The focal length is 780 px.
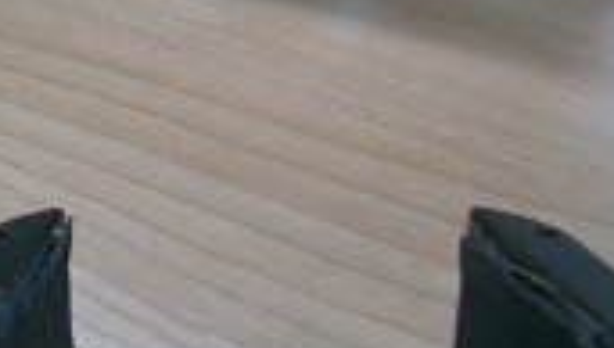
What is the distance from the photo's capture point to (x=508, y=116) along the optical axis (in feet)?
0.608

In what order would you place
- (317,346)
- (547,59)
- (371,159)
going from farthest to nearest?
(547,59) > (371,159) > (317,346)

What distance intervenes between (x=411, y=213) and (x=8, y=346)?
110 millimetres

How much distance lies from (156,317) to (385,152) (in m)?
0.064

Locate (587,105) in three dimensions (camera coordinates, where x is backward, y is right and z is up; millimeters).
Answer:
(-187, 62, 15)

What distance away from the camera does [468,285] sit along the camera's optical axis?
0.096 metres

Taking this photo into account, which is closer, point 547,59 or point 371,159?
point 371,159

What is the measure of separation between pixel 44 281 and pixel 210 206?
0.295 ft

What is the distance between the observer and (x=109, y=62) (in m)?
0.201

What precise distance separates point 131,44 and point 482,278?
0.140 m

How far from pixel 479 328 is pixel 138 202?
95mm

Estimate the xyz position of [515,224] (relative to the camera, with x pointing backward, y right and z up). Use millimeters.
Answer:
(-94, 24, -6)

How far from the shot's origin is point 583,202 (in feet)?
0.549

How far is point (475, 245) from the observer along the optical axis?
0.306 ft

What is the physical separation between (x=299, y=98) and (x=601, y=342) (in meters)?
0.125

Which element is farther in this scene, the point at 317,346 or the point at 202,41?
the point at 202,41

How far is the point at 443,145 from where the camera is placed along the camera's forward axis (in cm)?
17.9

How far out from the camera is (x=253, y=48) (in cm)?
20.4

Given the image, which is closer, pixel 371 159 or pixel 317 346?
pixel 317 346

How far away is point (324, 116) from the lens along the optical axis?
186mm

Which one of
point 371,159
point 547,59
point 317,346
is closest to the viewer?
point 317,346

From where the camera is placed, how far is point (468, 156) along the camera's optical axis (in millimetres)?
177

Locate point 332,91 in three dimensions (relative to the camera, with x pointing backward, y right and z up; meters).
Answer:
(-0.192, 0.005, 0.020)
